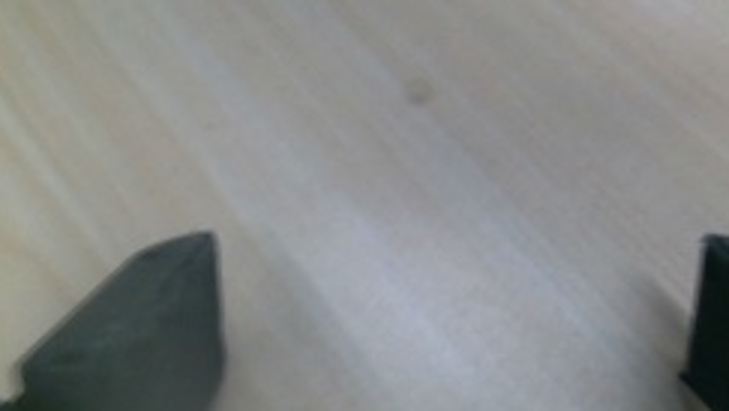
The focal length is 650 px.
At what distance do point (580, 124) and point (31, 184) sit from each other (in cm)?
10.4

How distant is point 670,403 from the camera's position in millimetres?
99

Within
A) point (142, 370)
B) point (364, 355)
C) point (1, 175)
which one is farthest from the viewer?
point (1, 175)

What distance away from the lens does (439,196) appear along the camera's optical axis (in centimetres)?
11.9

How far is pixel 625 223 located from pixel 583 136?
1.9cm

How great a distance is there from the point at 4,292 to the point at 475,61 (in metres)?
0.10

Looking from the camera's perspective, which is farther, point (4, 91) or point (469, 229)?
point (4, 91)

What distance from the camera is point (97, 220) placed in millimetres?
120

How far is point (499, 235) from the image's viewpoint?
114 millimetres

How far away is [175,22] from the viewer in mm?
142

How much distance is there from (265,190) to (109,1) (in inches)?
2.37

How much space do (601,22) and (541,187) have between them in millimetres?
43

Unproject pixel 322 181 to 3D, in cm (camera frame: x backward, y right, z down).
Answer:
(-12.1, -0.8, -0.4)

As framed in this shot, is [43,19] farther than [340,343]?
Yes

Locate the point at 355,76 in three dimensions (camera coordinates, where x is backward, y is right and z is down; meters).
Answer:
(-0.132, -0.002, -0.026)

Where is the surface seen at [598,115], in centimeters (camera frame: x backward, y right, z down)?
(-12.5, 4.6, -1.7)

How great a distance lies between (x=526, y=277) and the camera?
11.0 centimetres

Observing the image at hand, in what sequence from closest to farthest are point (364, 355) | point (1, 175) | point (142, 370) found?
point (142, 370) → point (364, 355) → point (1, 175)

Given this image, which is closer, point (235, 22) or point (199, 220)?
point (199, 220)

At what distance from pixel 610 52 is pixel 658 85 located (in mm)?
12

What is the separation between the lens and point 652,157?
12.0 cm

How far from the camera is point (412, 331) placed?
0.11 meters

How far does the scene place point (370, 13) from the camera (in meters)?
0.14
